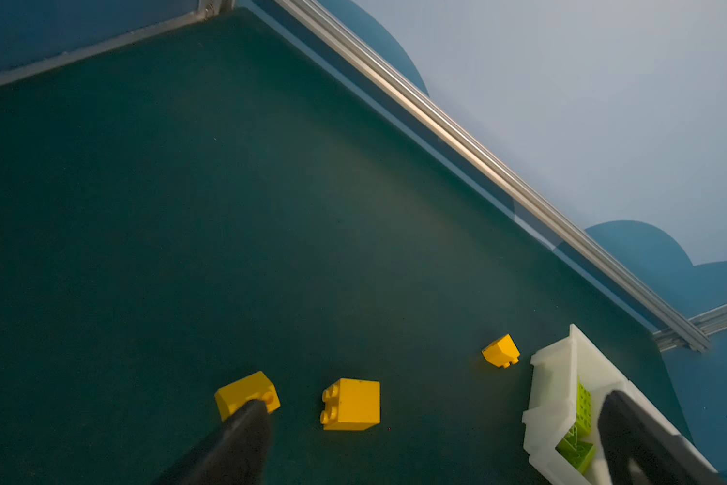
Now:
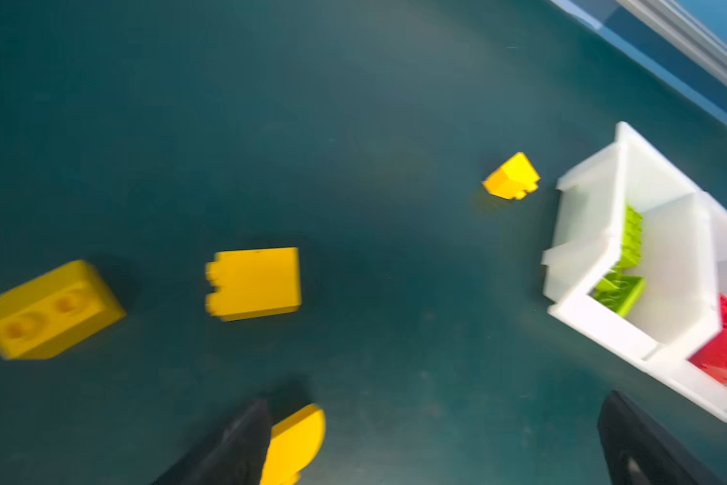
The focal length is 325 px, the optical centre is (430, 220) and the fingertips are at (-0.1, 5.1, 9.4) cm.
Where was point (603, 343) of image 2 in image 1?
out of view
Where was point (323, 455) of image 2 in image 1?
out of view
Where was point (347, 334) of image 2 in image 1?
[393, 455]
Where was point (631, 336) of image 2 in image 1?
out of view
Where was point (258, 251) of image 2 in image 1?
[360, 381]
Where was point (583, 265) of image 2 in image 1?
[551, 426]
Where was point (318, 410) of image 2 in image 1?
out of view
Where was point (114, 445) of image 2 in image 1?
out of view
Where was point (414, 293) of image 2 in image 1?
[436, 431]
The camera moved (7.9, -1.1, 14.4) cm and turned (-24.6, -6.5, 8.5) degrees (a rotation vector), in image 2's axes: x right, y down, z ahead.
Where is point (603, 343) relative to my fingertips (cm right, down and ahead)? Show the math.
Match in image 1: out of view, so can't triangulate
Estimated depth ~ 28.1 cm
Right of the camera ~ 15.0 cm
Down from the camera ~ 9.8 cm
From the fingertips = (right, down, depth) - fingertips = (15.0, 9.8, 28.1) - (-0.1, 5.1, 9.4) = (15.1, 4.7, 18.7) cm
Would closing now pinch that exact spot? no
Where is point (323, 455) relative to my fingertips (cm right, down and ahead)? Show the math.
Match in image 1: out of view, so can't triangulate
Estimated depth ~ 19.1 cm
Right of the camera ~ -6.3 cm
Down from the camera ~ 12.8 cm
From the fingertips = (right, down, depth) - fingertips = (-6.3, 12.8, 19.1) - (-0.1, 5.1, 9.4) = (-6.2, 7.7, 9.7) cm
Would closing now pinch that exact spot? no
